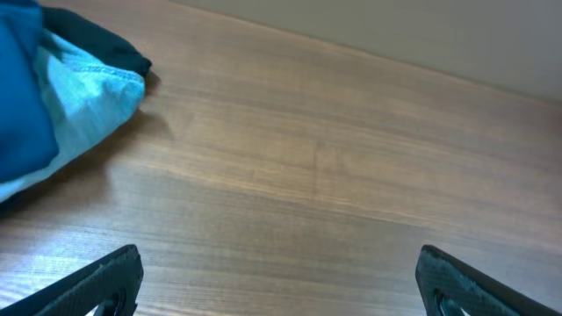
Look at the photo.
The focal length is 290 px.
Would the hand remain short of the cloth at (89,36) following a 50 centimetres forward move along its axis?
(A) No
(B) Yes

A

How far apart are the fingertips and the dark blue garment at (28,143)?
(A) 23 centimetres
(B) 44 centimetres
(C) 6 centimetres
(D) 12 centimetres

A

For the next grasp on the cloth at (89,36), shift left or shift right?
(A) left
(B) right

A

Vertically, in the tool's frame, how far is it from the tool tip's line to the cloth at (89,36)?
(A) 5 centimetres up
(B) 5 centimetres down

A

